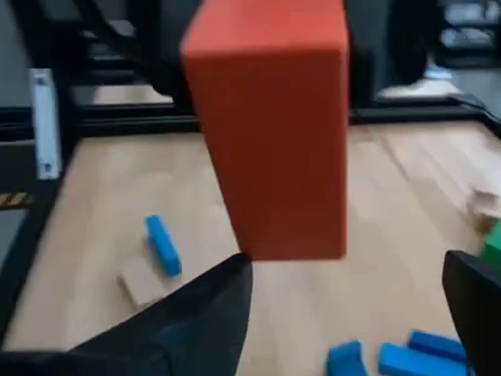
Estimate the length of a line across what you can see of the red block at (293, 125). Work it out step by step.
Actual span ≈ 3.0 cm
Endpoints: (199, 125), (348, 125)
Apparent span = 348 - 199 = 149 px
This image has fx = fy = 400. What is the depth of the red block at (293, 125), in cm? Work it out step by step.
Distance from the camera = focal length * actual span / apparent span = 400 * 3.0 / 149 = 8.1 cm
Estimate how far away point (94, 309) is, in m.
0.38
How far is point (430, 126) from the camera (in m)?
0.75
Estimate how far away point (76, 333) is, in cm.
36.1
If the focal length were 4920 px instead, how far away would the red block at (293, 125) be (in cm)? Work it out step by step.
Distance from the camera = focal length * actual span / apparent span = 4920 * 3.0 / 149 = 99.1 cm
